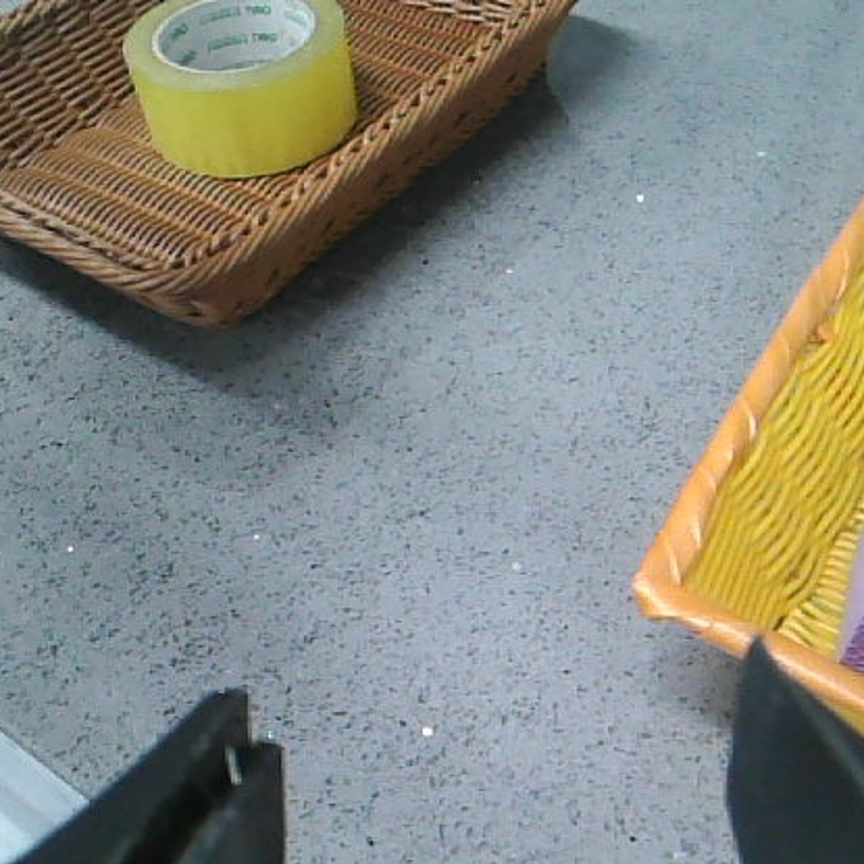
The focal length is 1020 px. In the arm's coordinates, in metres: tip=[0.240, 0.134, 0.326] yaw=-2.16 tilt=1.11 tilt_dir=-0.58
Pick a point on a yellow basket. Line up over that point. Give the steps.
Yellow basket: at (750, 552)
Where the gripper would land: below the picture
Gap right in the picture ≈ 0.076 m
Gap up in the picture ≈ 0.147 m
Picture right, in the arm's axes = (cos(yaw), sin(yaw)) = (cos(-2.16), sin(-2.16)) = (-0.556, -0.831)
Picture up, in the arm's axes = (-sin(yaw), cos(yaw)) = (0.831, -0.556)
Move = gap right × picture right + gap up × picture up = 0.076 × (-0.556, -0.831) + 0.147 × (0.831, -0.556) = (0.080, -0.145) m
Goal = tip + move = (0.240, 0.134) + (0.080, -0.145) = (0.320, -0.011) m
Distance to move = √(0.080² + (-0.145)²) = 0.166 m
Lined up already (within 0.02 m)? 0.166 ≥ 0.02, so no
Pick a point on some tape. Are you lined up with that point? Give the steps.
Tape: at (246, 84)
Where the gripper would land: below the picture
Gap right in the picture ≈ -0.116 m
Gap up in the picture ≈ 0.412 m
Picture right, in the arm's axes = (cos(yaw), sin(yaw)) = (cos(-2.16), sin(-2.16)) = (-0.556, -0.831)
Picture up, in the arm's axes = (-sin(yaw), cos(yaw)) = (0.831, -0.556)
Move = gap right × picture right + gap up × picture up = -0.116 × (-0.556, -0.831) + 0.412 × (0.831, -0.556) = (0.407, -0.133) m
Goal = tip + move = (0.240, 0.134) + (0.407, -0.133) = (0.647, 0.001) m
Distance to move = √(0.407² + (-0.133)²) = 0.428 m
Lined up (within 0.02 m)? 0.428 ≥ 0.02, so no
